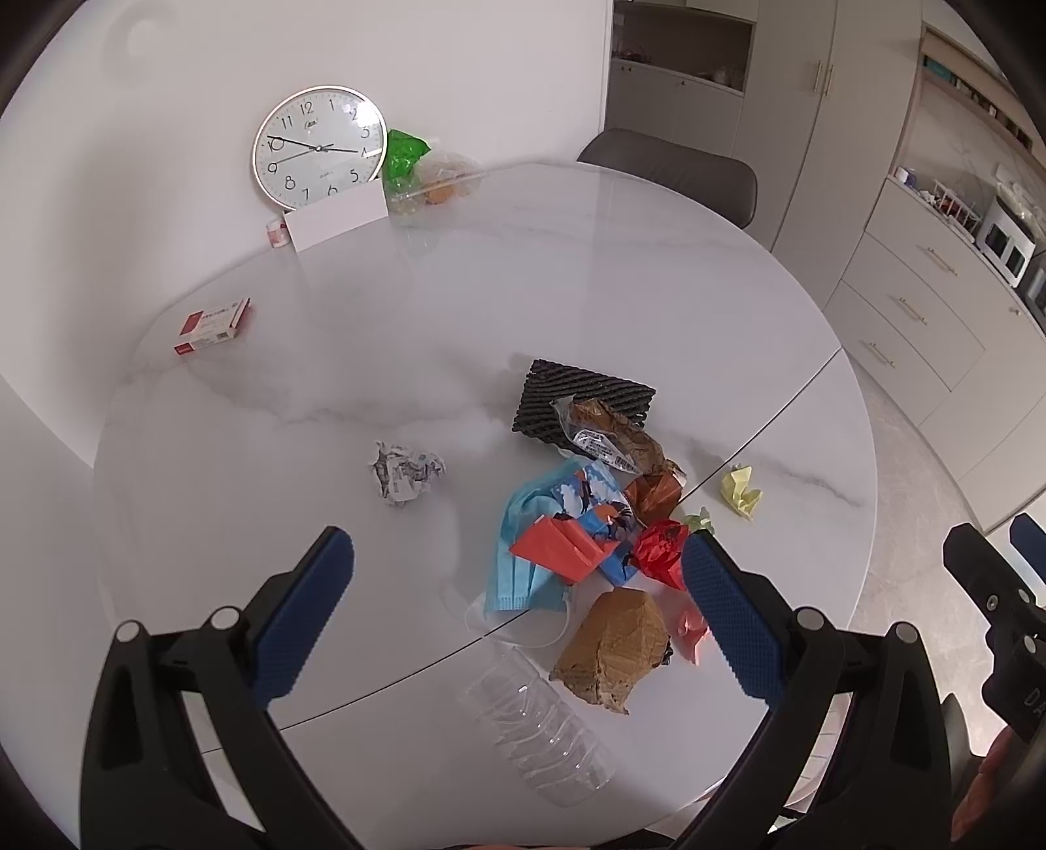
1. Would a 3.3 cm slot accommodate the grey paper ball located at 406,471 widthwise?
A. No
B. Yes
A
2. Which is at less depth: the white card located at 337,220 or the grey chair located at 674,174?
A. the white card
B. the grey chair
A
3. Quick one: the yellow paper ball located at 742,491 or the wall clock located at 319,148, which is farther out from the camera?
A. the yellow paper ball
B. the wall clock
B
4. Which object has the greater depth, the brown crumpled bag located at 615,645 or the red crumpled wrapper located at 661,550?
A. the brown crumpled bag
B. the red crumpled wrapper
B
